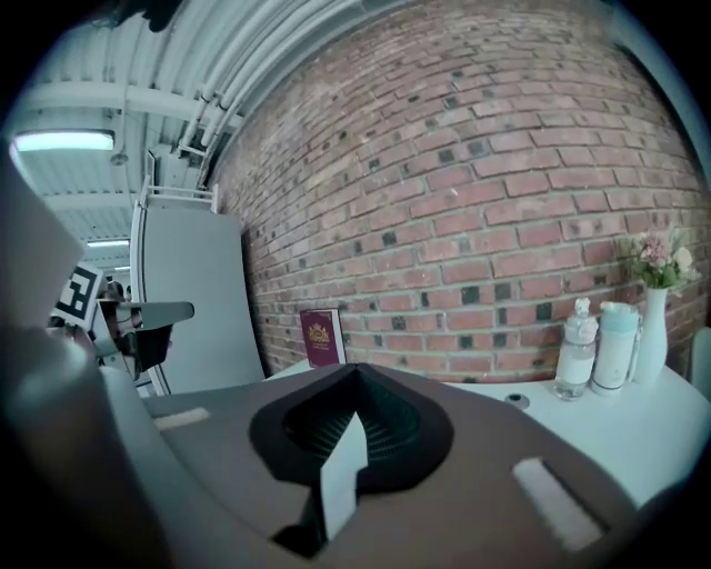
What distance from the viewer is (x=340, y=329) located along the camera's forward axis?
54.7 cm

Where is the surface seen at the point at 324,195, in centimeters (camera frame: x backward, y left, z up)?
(-54.0, 11.5, 30.3)

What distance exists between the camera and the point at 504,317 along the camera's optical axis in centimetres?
30.7

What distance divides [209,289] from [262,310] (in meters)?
0.301

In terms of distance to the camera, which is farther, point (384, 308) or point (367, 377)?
point (384, 308)

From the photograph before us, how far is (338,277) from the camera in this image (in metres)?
0.544

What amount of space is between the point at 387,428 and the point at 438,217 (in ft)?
1.377

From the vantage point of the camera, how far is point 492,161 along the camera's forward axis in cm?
27.6

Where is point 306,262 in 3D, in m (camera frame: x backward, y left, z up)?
(-0.621, 0.198, 0.072)

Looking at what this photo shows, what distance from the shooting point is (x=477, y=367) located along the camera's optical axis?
343 mm

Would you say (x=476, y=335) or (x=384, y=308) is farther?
(x=384, y=308)

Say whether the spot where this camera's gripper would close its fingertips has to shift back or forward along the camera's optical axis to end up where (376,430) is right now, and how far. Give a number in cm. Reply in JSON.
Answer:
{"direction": "back", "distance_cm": 2.7}

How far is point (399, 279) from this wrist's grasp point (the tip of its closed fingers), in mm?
356

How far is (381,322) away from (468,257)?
0.288 m

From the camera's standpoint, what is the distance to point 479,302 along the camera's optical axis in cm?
33.8

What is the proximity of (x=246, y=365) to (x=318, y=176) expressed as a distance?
0.951 m

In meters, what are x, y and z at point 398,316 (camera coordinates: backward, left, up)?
(-0.448, -0.111, -0.096)

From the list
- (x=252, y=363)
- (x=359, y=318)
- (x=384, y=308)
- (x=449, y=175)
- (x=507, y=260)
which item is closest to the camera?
(x=507, y=260)

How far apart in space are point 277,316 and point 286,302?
0.118 metres

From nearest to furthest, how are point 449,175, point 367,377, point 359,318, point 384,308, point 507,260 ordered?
point 367,377, point 507,260, point 449,175, point 384,308, point 359,318

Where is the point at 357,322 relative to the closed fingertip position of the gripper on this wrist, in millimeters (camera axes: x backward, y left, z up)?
(-417, -5, -79)

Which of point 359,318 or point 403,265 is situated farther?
point 359,318

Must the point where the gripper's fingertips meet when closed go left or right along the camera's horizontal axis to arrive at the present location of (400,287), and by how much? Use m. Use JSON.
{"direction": "right", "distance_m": 0.121}

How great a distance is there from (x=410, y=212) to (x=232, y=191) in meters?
1.346

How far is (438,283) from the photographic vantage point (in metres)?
0.386

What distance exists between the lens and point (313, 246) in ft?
1.931

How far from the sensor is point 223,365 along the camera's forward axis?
0.630m
